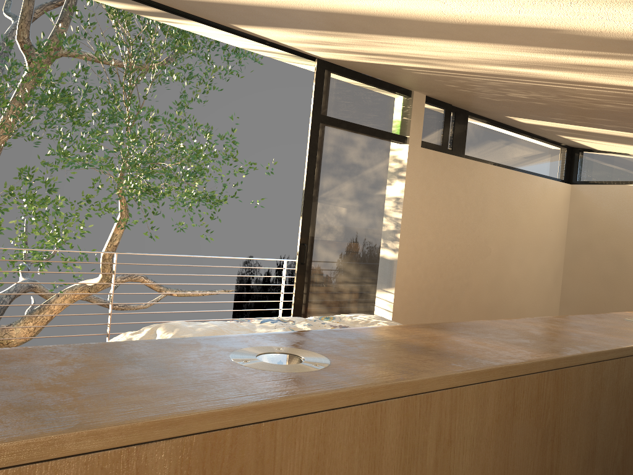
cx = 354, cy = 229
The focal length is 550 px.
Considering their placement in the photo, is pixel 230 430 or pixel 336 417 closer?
pixel 230 430

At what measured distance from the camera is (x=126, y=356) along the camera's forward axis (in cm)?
70

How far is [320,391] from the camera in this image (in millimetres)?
634

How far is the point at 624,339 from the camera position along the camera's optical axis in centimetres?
124

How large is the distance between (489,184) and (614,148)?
5.41ft

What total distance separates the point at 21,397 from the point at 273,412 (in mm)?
243

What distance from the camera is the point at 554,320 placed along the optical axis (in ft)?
4.76

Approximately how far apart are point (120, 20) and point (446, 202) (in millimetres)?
4983

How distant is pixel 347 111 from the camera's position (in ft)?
15.1

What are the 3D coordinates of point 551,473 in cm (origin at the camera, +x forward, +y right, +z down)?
(97, 35, 43)

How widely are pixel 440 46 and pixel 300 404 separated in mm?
2880

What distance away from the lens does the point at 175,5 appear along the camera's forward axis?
3512mm

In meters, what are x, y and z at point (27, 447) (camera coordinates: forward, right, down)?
(0.43, -0.26, 0.17)

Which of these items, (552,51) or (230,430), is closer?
(230,430)

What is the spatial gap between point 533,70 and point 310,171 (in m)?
1.87

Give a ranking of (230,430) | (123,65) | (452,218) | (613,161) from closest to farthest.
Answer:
(230,430)
(452,218)
(613,161)
(123,65)

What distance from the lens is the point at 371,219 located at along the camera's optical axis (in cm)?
484

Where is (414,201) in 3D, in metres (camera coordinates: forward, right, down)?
(5.13, 0.56, -0.26)

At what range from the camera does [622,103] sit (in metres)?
3.71

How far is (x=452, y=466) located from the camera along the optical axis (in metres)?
0.79

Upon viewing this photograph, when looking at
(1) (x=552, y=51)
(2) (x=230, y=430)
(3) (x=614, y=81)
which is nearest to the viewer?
(2) (x=230, y=430)

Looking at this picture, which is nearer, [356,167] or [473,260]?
[356,167]

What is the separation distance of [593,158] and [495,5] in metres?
5.17
